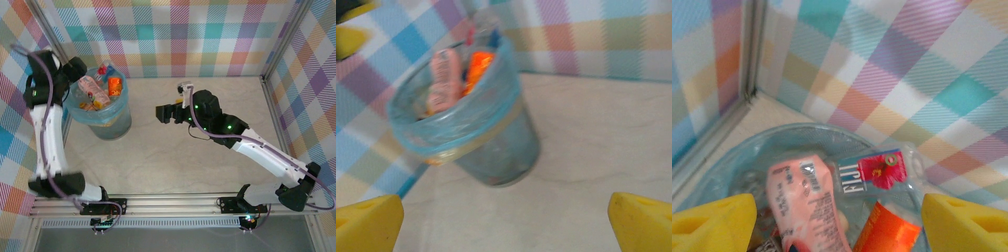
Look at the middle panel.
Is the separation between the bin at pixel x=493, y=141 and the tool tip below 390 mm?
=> yes
